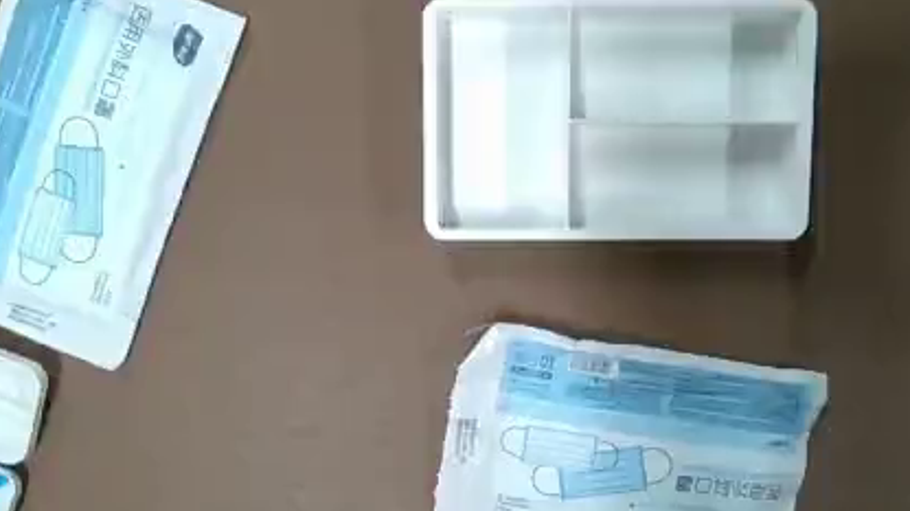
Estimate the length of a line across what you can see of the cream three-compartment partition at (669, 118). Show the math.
Actual span ≈ 23.9 cm
Endpoints: (423, 117), (813, 120)
Apparent span = √((813 − 423)² + (120 − 117)²) = 390 px
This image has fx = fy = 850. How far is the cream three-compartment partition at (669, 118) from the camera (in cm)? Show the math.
Depth = focal length × actual span ÷ apparent span = 850 × 23.9 ÷ 390 = 52.1 cm
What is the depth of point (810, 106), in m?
0.516
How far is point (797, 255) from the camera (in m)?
0.557
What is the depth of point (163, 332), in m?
0.566
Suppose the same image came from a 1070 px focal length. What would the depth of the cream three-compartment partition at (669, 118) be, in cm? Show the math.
Depth = focal length × actual span ÷ apparent span = 1070 × 23.9 ÷ 390 = 65.6 cm
